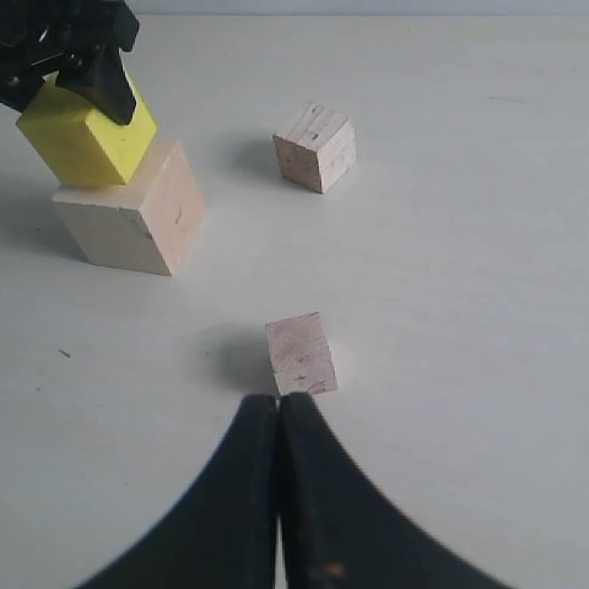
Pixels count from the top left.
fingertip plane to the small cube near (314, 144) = 16 inches
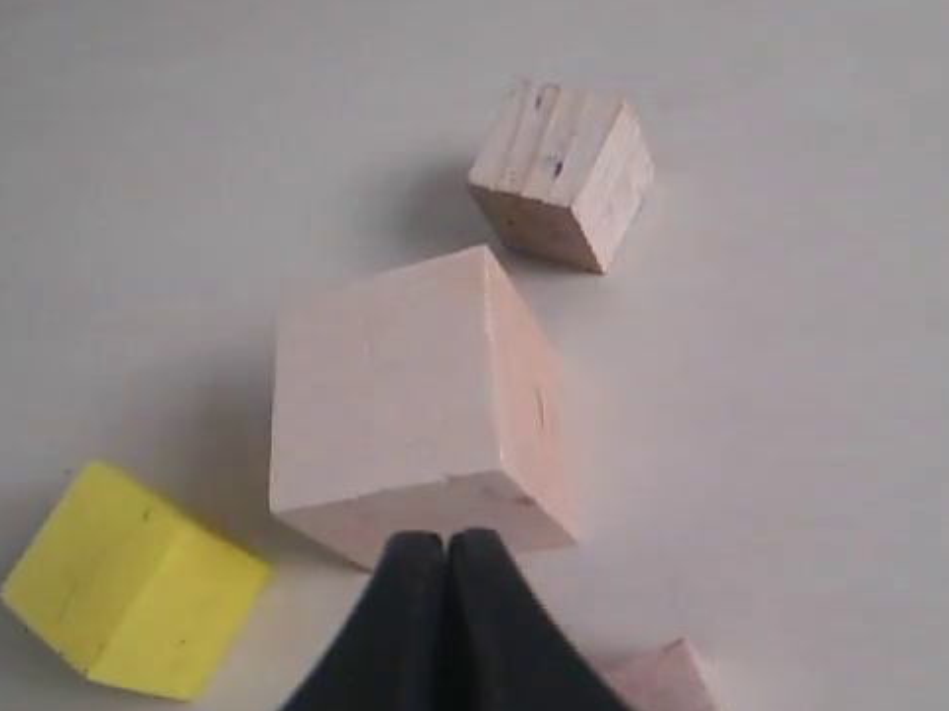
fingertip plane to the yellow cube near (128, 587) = 8 inches
